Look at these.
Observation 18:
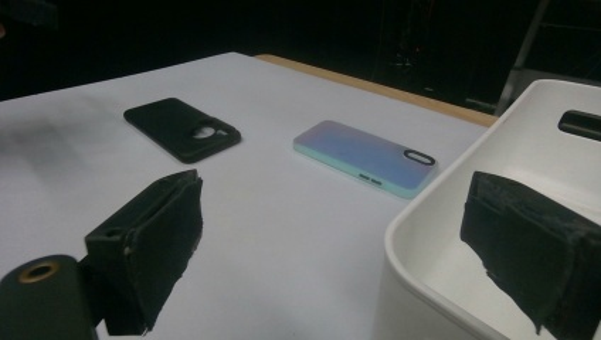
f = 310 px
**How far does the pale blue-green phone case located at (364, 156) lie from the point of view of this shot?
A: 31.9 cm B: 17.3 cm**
A

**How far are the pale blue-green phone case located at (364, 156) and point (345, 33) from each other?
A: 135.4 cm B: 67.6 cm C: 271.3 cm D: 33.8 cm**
A

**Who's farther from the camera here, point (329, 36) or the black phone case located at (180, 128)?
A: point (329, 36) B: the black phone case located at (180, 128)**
A

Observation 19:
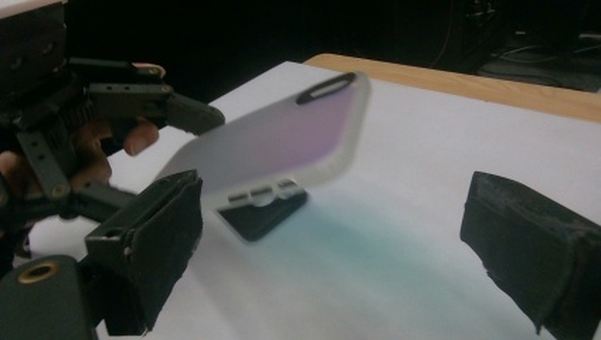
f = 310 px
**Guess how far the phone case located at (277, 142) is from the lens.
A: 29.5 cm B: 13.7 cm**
B

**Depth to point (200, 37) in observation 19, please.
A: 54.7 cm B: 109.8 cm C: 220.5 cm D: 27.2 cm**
B

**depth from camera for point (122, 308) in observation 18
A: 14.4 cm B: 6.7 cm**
B

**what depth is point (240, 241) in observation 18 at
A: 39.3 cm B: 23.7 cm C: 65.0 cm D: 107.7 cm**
B

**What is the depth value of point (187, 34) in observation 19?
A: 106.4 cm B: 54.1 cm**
A

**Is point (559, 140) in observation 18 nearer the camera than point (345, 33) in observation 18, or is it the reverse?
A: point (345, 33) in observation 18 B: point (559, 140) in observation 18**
B

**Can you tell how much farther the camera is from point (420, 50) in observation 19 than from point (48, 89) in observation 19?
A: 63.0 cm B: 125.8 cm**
B

